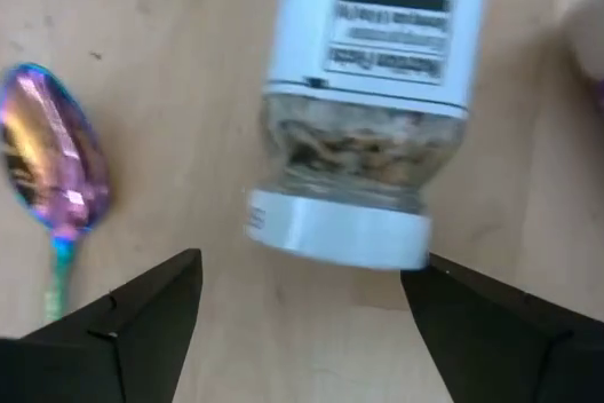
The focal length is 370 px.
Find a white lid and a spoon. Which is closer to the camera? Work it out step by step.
White lid: at (346, 235), depth ≈ 7.3 cm
Spoon: at (50, 156), depth ≈ 10.8 cm
Compare the depths: 7.3 < 10.8
Answer: white lid
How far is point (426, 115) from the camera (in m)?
0.074
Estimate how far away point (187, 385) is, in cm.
12.3
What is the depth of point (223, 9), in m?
0.120
